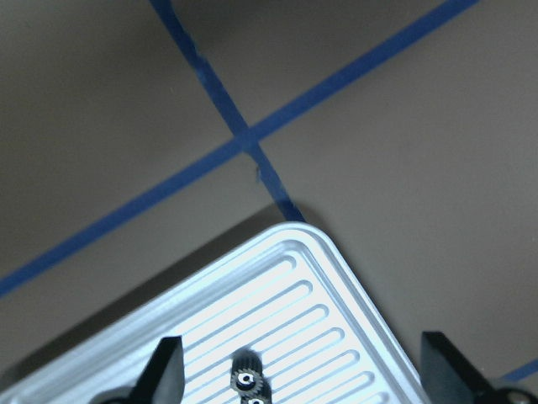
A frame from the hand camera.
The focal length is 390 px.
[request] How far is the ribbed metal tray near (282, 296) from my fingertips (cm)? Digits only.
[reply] 9.1
